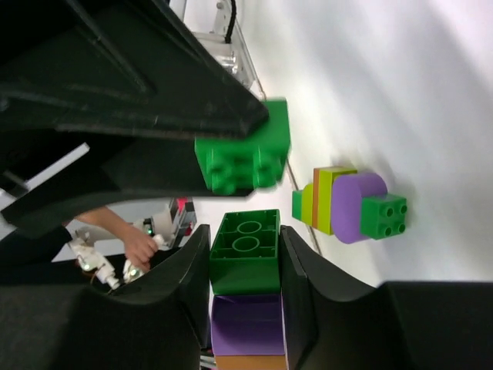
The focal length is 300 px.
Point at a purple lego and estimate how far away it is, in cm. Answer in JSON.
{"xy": [350, 188], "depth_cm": 26.4}
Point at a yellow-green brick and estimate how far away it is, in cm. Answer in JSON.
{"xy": [327, 173], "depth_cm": 28.9}
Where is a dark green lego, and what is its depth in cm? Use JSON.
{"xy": [243, 266], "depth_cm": 12.8}
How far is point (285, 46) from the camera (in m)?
0.38
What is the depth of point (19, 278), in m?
0.83
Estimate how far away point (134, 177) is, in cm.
14.6
